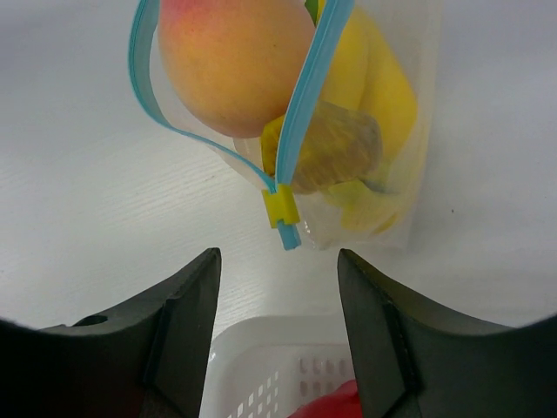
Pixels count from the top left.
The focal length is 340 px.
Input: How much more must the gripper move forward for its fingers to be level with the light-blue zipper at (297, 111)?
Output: 23 millimeters
